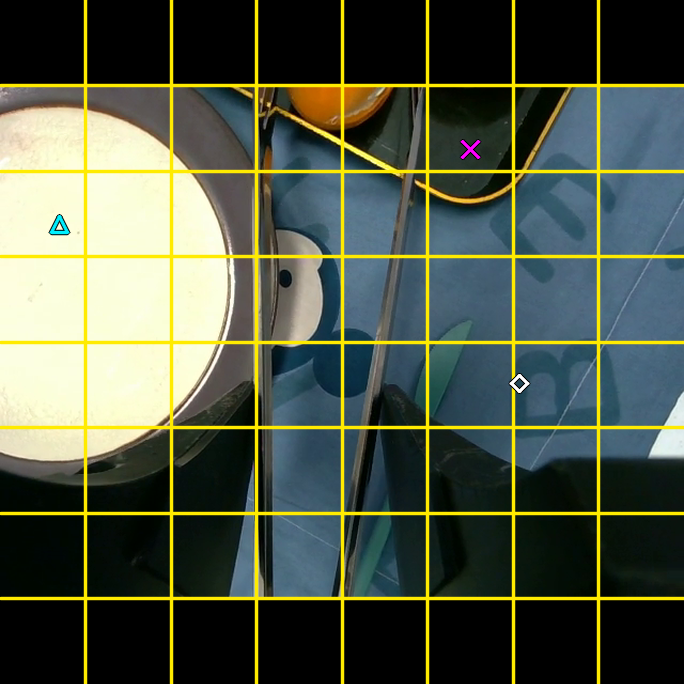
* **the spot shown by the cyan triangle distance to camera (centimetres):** 20.8
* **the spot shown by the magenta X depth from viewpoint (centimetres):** 20.4
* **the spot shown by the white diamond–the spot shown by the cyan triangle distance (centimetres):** 24.4
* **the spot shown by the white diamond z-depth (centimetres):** 20.9
